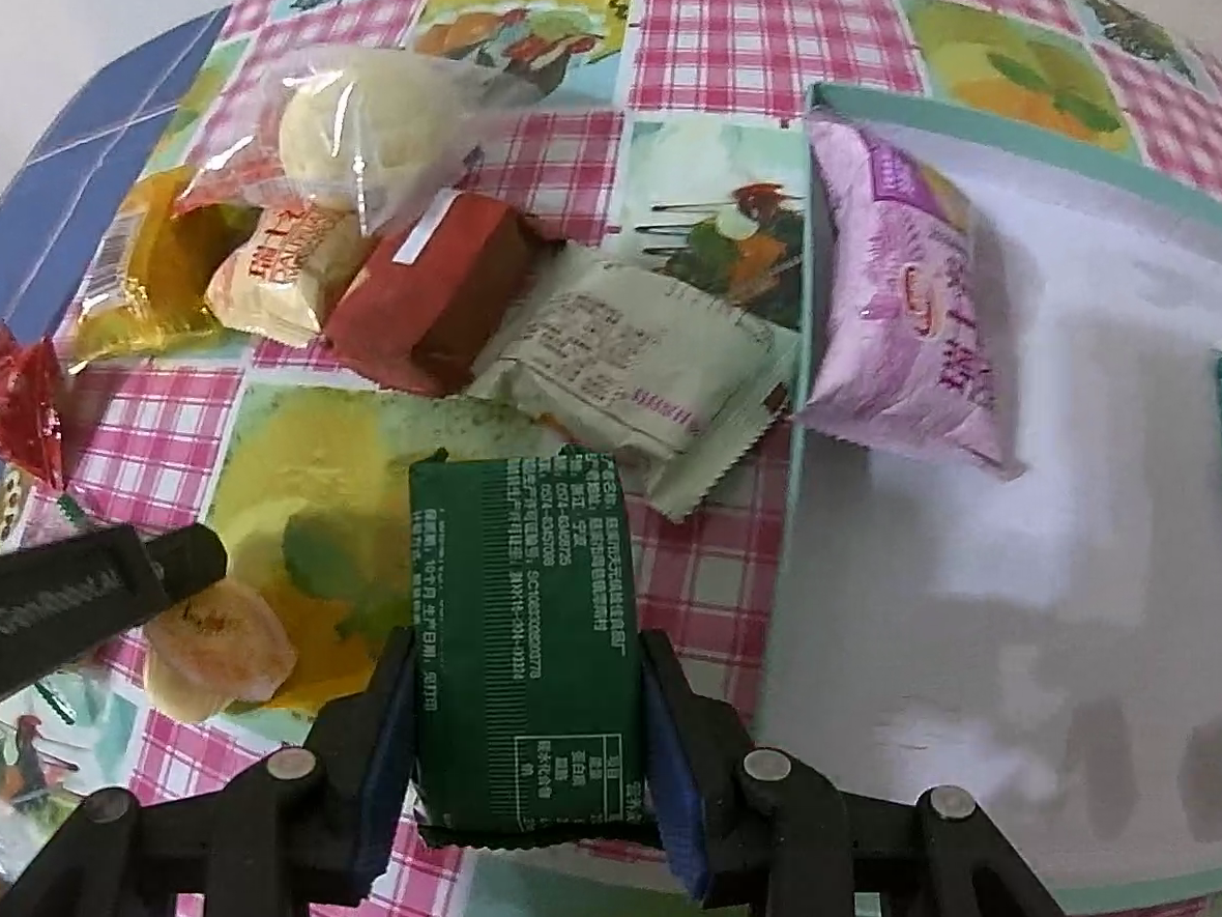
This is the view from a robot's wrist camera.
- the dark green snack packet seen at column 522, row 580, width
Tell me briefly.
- Around 3.6 centimetres across.
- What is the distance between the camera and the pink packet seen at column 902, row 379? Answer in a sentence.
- It's roughly 11.7 centimetres from the lens.
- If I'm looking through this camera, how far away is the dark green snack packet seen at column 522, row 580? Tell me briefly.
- Roughly 10.8 centimetres from the viewpoint.
